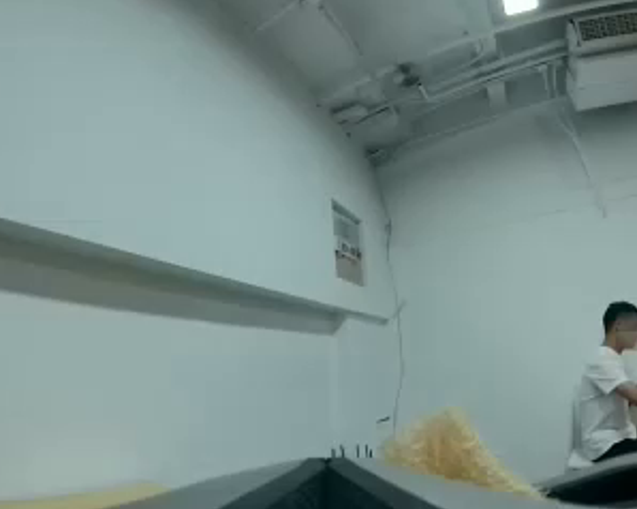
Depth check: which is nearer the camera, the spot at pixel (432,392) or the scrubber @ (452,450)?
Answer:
The scrubber @ (452,450).
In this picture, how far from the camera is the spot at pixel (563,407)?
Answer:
1.73 m.
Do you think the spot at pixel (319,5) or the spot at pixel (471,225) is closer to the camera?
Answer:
The spot at pixel (319,5).
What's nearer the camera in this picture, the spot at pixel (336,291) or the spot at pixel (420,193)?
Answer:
The spot at pixel (336,291).
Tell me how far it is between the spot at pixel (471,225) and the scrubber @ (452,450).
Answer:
2.55 m.
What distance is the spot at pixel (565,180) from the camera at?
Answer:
2.06 m.
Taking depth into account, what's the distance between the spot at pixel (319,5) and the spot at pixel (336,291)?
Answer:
1.65 m.
